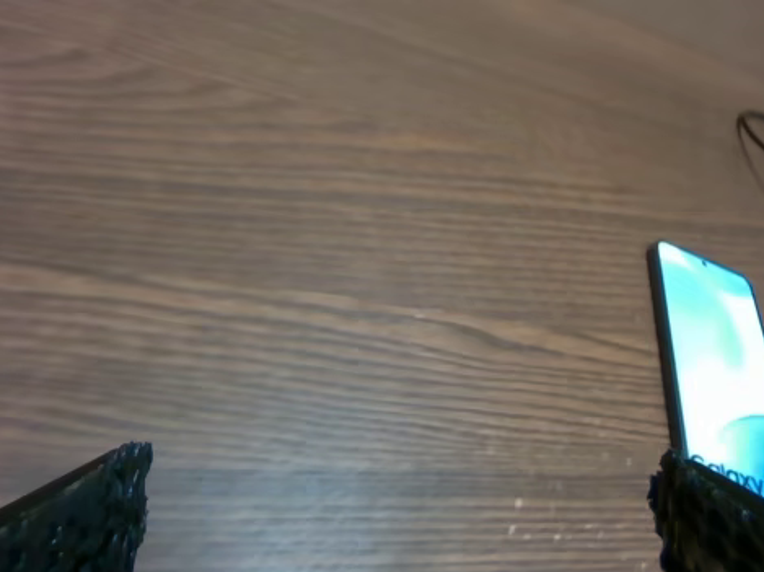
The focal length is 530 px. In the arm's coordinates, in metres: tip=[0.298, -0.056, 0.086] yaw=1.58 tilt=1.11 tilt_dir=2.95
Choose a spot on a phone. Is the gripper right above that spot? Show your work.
Phone: at (724, 398)
Going straight down, the gripper lands at: (295, 561)
Offset right in the image ≈ 0.210 m
Offset up in the image ≈ 0.087 m
Image right, in the arm's axes = (cos(yaw), sin(yaw)) = (cos(1.58), sin(1.58)) = (-0.009, 1.000)
Image up, in the arm's axes = (-sin(yaw), cos(yaw)) = (-1.000, -0.009)
Move = offset right · image right + offset up · image up = 0.210 · (-0.009, 1.000) + 0.087 · (-1.000, -0.009) = (-0.089, 0.209) m
Target = tip + move = (0.298, -0.056) + (-0.089, 0.209) = (0.209, 0.153) m
Distance to move = √((-0.089)² + 0.209²) = 0.227 m
Lined up (within 0.02 m)? 0.227 ≥ 0.02, so no
